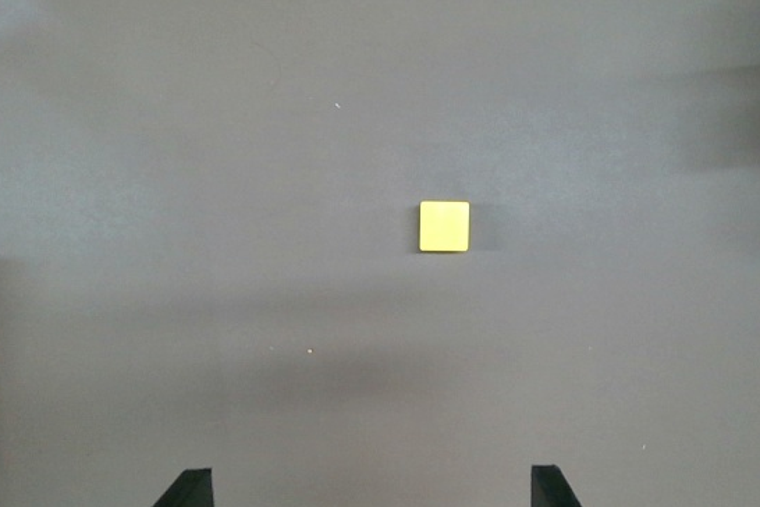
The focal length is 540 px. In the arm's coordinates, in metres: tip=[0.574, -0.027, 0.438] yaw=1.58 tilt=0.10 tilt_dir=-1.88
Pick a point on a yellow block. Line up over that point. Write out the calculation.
Yellow block: pixel (443, 219)
Where the gripper would land: (431, 300)
Gap right in the picture ≈ 0.015 m
Gap up in the picture ≈ 0.089 m
Picture right, in the arm's axes = (cos(yaw), sin(yaw)) = (cos(1.58), sin(1.58)) = (-0.009, 1.000)
Picture up, in the arm's axes = (-sin(yaw), cos(yaw)) = (-1.000, -0.009)
Move = gap right × picture right + gap up × picture up = 0.015 × (-0.009, 1.000) + 0.089 × (-1.000, -0.009) = (-0.089, 0.014) m
Target = tip + move = (0.574, -0.027) + (-0.089, 0.014) = (0.485, -0.013) m
Distance to move = √((-0.089)² + 0.014²) = 0.090 m
Lined up already (within 0.02 m)? 0.090 ≥ 0.02, so no
